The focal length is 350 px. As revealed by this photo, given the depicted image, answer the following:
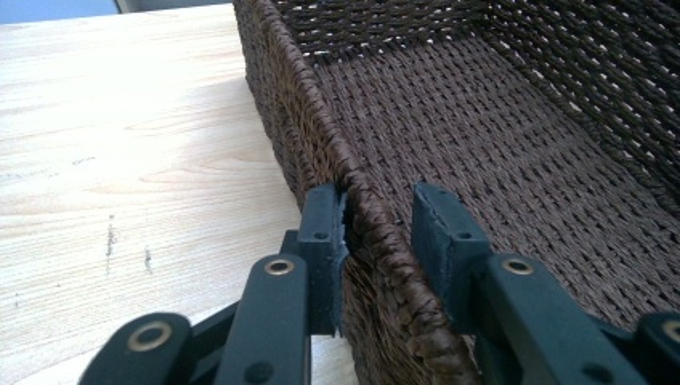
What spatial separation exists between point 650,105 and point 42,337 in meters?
0.387

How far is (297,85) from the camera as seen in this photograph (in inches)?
5.14

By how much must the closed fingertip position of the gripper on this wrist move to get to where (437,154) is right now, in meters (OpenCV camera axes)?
(0.061, -0.035, 0.141)

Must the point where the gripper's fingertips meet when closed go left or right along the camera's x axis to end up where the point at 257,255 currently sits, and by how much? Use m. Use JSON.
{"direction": "left", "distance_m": 0.059}

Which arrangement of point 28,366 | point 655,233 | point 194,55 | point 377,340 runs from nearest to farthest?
point 377,340 → point 28,366 → point 655,233 → point 194,55

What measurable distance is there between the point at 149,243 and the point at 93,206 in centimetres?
5.0

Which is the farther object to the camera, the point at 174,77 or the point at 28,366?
the point at 174,77

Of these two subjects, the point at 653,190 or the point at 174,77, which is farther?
the point at 174,77

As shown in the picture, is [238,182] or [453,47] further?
[453,47]

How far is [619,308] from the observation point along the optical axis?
18.8cm

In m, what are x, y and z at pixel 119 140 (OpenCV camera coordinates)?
(-0.163, -0.039, 0.255)

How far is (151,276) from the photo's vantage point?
0.638 ft

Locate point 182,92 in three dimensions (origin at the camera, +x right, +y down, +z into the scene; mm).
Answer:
(-134, -85, 293)

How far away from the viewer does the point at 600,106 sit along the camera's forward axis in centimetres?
26.2

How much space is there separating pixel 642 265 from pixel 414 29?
252 mm

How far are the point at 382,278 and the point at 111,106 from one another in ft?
0.946

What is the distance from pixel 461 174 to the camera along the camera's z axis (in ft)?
0.801

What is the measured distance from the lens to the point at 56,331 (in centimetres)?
17.4

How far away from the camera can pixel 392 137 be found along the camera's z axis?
26.3 centimetres

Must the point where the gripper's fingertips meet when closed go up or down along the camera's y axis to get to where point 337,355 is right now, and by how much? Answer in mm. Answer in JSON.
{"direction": "down", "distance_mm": 76}

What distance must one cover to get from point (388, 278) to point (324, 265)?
1.5cm

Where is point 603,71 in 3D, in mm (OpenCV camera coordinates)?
(196, -90, 257)

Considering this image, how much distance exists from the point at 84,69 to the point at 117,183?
14.5 centimetres

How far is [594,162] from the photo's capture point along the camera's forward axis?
0.831ft

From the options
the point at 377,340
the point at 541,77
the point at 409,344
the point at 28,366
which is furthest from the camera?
the point at 541,77

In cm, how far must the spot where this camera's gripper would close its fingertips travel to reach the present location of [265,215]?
12.5

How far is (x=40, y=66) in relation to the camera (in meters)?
0.301
